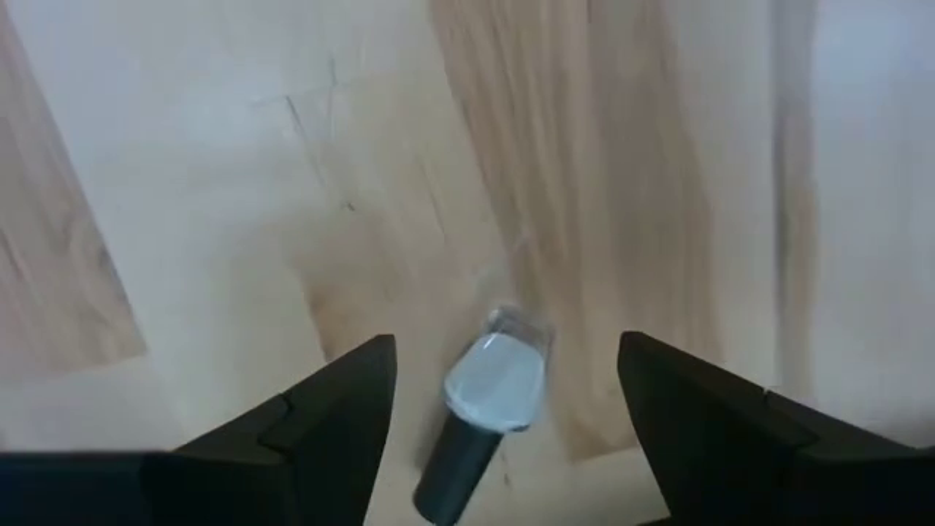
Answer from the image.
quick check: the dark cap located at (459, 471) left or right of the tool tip left
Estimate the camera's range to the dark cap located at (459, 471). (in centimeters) approx. 13.6 cm
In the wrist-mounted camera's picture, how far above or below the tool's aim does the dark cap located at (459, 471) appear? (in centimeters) 4.6 cm down
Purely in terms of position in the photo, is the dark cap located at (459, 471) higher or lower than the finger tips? lower
